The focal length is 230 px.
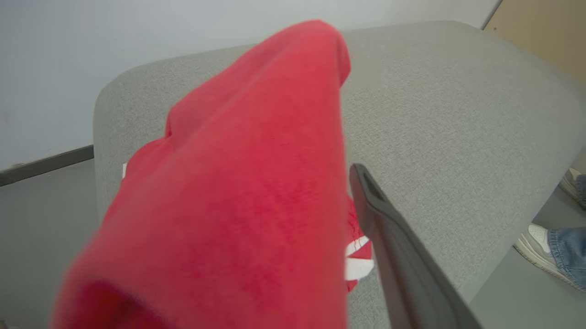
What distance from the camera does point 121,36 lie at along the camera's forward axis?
484 mm

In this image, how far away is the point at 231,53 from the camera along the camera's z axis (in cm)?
39.4

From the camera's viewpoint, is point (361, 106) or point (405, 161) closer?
point (405, 161)

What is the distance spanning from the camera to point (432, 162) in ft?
0.96

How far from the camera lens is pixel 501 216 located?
0.916 feet

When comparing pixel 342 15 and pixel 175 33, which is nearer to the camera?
pixel 175 33

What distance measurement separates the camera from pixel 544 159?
344 millimetres

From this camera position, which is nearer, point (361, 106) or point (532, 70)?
point (361, 106)

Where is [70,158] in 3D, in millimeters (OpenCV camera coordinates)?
(-639, -64, 627)

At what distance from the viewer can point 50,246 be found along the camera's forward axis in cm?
55.5

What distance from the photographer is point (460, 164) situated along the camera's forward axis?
0.30m

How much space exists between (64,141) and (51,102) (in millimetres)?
121

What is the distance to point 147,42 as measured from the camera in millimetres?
514

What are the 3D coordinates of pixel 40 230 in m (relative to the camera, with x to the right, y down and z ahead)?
(-0.679, 0.135, 0.575)

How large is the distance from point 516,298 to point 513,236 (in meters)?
0.47

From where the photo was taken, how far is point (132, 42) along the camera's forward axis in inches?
19.73

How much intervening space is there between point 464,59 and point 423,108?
0.24 metres

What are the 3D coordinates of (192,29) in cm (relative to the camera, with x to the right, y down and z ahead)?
(-24.3, -36.4, 53.7)

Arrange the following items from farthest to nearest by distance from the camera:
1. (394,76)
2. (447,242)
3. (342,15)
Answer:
(342,15) → (394,76) → (447,242)

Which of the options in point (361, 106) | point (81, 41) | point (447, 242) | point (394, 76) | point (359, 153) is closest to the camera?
point (447, 242)

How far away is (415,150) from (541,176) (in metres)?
0.23

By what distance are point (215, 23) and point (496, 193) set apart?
26.20 inches

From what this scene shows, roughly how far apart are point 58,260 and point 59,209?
0.522 feet
